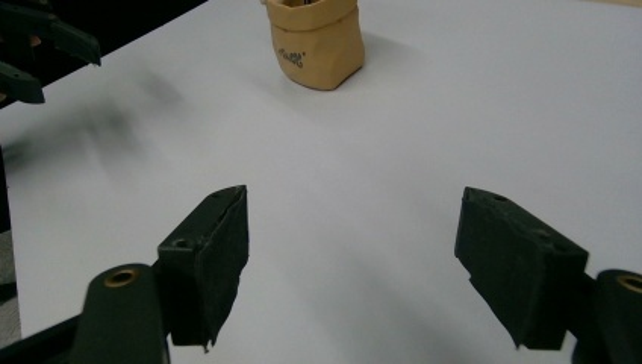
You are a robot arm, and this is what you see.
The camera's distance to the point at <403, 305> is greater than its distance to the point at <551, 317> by 9.5 cm.
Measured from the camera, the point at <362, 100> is 27.4 cm away.
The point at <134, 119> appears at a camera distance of 35.4 cm.
